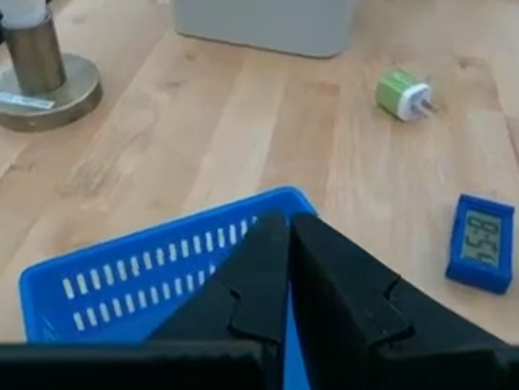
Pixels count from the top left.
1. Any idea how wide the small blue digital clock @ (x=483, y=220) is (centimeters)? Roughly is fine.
roughly 4 centimetres
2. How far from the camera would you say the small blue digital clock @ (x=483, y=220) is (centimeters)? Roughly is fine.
roughly 34 centimetres
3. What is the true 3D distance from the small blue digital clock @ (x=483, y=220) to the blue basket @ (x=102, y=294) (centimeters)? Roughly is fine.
roughly 24 centimetres
